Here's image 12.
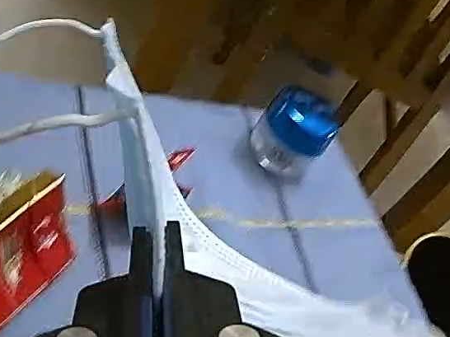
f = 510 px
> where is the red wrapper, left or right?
Left.
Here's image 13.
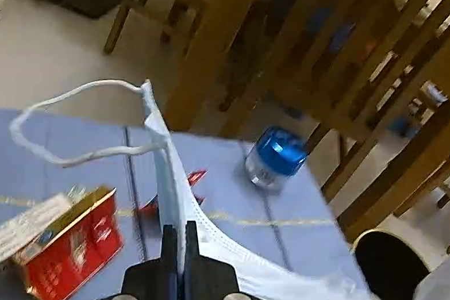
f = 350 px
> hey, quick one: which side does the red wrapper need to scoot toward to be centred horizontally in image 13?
Right.
